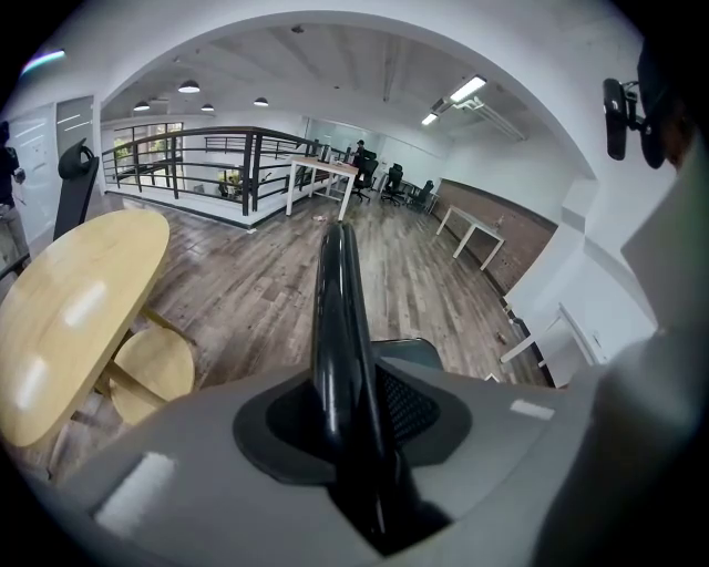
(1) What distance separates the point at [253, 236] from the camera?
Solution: Maybe 152.5 cm.
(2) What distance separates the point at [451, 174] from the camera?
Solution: Maybe 457.1 cm.
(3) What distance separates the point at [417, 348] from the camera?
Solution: Maybe 59.8 cm.
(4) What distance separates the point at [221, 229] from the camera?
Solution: Maybe 145.6 cm.
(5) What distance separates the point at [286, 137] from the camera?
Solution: Maybe 164.2 cm.
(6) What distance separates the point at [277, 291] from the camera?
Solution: Maybe 110.9 cm.
